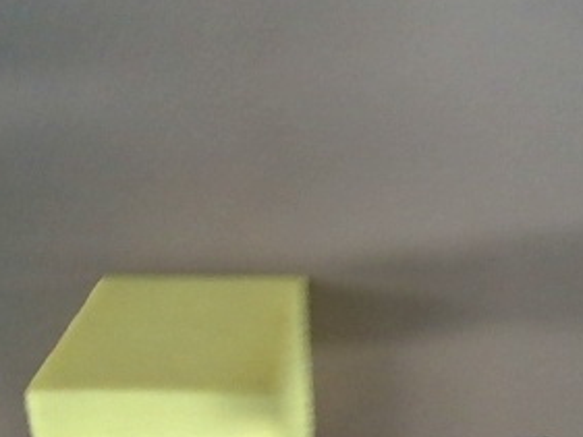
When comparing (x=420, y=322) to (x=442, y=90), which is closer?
(x=442, y=90)

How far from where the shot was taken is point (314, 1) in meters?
0.215

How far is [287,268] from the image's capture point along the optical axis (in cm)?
25.0

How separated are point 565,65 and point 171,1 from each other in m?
0.110

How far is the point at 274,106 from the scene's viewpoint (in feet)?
0.751

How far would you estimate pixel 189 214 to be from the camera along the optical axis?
24.6 cm

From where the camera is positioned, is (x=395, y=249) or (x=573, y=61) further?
(x=395, y=249)

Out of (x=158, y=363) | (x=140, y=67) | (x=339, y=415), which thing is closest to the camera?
(x=158, y=363)

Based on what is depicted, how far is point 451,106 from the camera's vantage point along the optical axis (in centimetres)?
22.3

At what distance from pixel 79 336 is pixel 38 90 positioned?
0.072 meters

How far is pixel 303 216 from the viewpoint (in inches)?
9.53

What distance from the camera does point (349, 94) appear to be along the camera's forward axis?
225 mm

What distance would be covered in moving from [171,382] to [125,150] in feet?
0.250

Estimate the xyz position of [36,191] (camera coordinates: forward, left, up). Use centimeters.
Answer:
(24.8, 7.7, 0.9)

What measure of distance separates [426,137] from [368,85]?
0.023 metres

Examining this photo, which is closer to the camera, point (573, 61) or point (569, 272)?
point (573, 61)

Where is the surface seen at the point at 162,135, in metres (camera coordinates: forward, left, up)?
(0.236, 0.037, 0.025)

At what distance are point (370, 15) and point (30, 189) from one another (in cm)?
11.6

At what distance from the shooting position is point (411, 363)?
0.259 m

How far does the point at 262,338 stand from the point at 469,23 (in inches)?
4.00

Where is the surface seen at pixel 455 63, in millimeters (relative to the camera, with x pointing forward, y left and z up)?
(218, -45, 43)

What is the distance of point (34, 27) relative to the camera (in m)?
0.227

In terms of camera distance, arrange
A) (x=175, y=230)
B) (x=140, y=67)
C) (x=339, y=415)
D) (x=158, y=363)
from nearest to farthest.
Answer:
1. (x=158, y=363)
2. (x=140, y=67)
3. (x=175, y=230)
4. (x=339, y=415)
